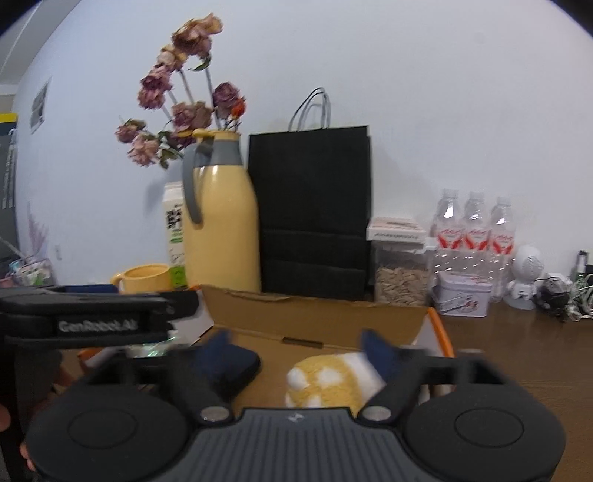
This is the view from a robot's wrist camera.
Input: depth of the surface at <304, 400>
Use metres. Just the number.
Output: 0.208
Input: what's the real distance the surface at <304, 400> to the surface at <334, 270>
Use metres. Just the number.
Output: 0.328
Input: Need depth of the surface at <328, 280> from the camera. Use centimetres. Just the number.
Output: 52.1
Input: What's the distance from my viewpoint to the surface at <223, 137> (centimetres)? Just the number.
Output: 41.1
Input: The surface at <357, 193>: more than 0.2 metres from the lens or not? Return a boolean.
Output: true
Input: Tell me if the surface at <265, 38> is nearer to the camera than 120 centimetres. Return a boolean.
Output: true
